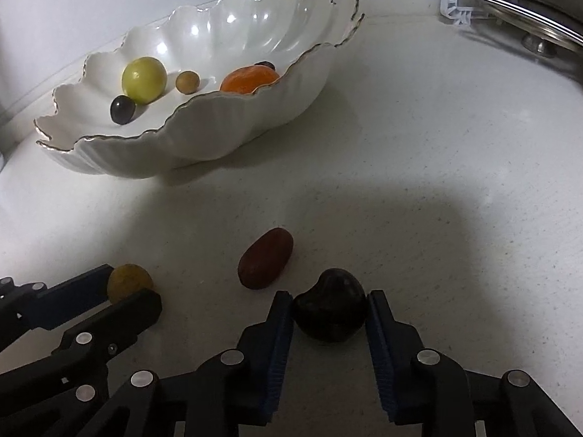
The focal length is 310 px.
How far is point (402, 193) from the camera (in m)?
0.167
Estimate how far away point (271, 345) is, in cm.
8.4
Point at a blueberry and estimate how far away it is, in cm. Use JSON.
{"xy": [123, 106], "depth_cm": 21.6}
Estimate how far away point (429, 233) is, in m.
0.150
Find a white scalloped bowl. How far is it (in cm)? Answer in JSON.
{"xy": [281, 28], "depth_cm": 26.9}
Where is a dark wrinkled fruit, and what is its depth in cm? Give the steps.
Pixel: (334, 309)
Opposite edges: (305, 333), (359, 283)
Size in the image = sqrt((359 - 305)^2 + (333 - 283)^2) = 74 px
Real size ≈ 2.8 cm
Distance = focal length * real size / size in the image = 310 * 2.8 / 74 = 11.7 cm
